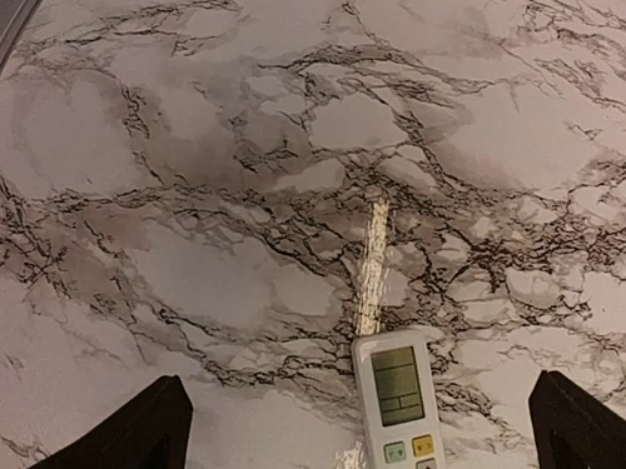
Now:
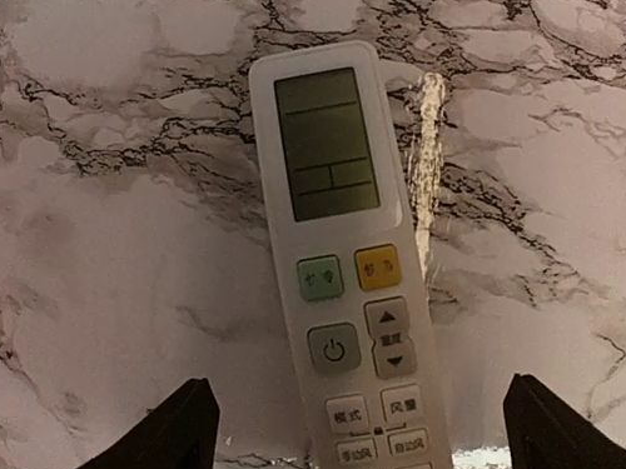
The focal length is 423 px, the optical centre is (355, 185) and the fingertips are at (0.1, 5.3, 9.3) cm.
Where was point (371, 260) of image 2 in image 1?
[420, 443]
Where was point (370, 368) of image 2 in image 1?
out of view
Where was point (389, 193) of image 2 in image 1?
[429, 410]
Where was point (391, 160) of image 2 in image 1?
[430, 393]
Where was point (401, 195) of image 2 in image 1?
[434, 409]
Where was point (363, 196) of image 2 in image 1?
[416, 412]
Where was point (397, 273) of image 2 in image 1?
[432, 448]
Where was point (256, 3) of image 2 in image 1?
[342, 281]
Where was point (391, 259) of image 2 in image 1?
[430, 442]
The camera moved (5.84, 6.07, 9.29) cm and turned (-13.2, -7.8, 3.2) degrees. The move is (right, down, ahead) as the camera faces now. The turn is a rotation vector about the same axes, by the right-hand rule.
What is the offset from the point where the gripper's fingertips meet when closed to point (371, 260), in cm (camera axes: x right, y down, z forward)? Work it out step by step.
Match in image 1: (420, 443)
Lens distortion: too large to triangulate
Depth ≈ 10.0 cm
Right of the camera = (x - centre x) * depth / focal length = (371 - 355) * 10.0 / 423 = 0.4 cm
Down from the camera = (y - centre y) * depth / focal length = (260 - 185) * 10.0 / 423 = 1.8 cm
Offset = (right, down, depth) - fingertips = (0.4, 1.8, 10.0) - (0.1, 5.3, 9.3) = (0.3, -3.5, 0.7) cm
Would closing now pinch that exact spot? no
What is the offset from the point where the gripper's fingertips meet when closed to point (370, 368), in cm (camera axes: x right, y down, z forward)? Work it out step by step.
Match in image 1: out of view, so can't triangulate
Depth ≈ 9.8 cm
Right of the camera ≈ 0.4 cm
Down from the camera ≈ 4.5 cm
Offset = (right, down, depth) - fingertips = (0.4, 4.5, 9.8) - (0.1, 5.3, 9.3) = (0.3, -0.8, 0.5) cm
Would closing now pinch that exact spot? maybe
